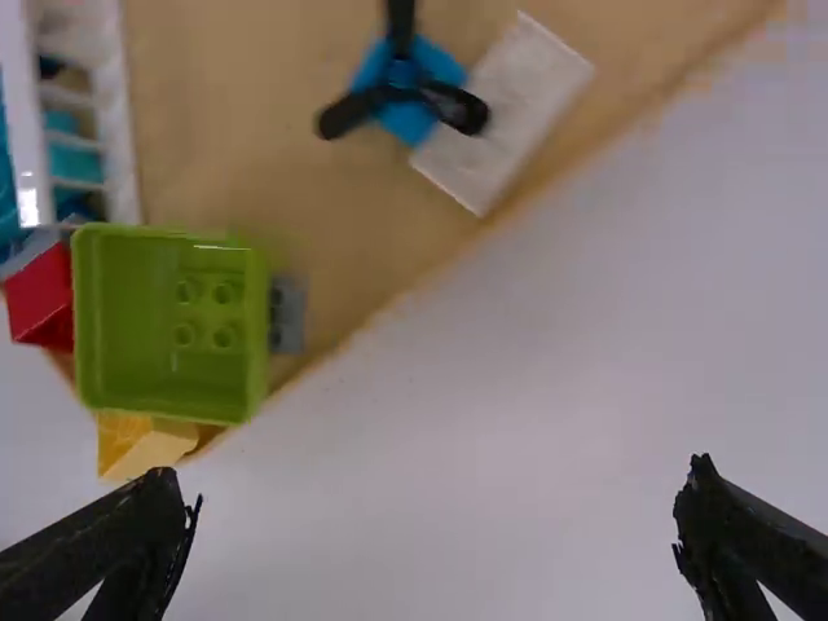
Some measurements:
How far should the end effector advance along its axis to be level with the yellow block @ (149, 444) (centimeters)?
7.7 cm along the approach axis.

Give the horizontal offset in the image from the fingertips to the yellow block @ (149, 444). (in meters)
Estimate: 0.103 m to the left.

